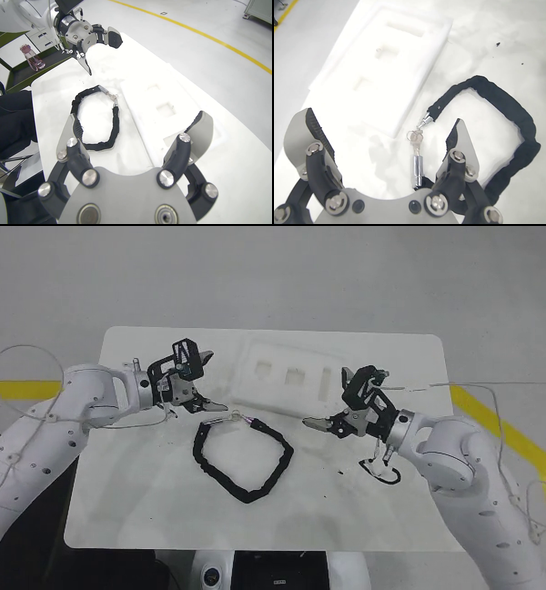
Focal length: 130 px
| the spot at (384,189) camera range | 23 cm. |
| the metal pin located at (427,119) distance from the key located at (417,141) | 5 cm. |
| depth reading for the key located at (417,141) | 26 cm. |
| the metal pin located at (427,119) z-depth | 27 cm. |
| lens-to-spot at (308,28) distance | 118 cm. |
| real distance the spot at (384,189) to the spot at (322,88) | 23 cm. |
